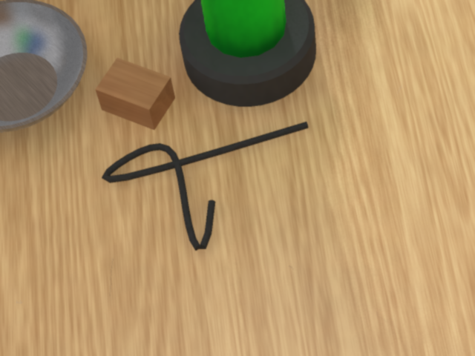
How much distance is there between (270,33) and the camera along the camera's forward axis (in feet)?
2.892

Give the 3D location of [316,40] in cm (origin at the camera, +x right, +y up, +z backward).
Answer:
(5.9, 10.2, -94.1)

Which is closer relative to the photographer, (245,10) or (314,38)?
(245,10)

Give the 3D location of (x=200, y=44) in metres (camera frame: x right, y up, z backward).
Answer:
(-0.027, 0.095, -0.904)

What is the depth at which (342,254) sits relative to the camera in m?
0.841

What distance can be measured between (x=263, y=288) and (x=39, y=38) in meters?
0.270

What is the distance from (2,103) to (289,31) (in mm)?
218

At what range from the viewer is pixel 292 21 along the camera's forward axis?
907 mm

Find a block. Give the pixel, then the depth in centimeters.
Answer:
(135, 93), 89.8 centimeters

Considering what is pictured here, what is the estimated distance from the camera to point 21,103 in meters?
0.929

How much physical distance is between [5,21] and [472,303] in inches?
15.97

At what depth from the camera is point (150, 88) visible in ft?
2.949

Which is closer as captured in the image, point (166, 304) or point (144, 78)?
point (166, 304)

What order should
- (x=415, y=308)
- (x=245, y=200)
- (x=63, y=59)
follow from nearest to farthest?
(x=415, y=308), (x=245, y=200), (x=63, y=59)

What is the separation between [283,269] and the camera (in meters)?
0.839

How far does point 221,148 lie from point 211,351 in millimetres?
153

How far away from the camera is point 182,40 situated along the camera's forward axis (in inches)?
35.82

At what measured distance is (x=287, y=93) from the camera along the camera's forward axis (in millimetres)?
909
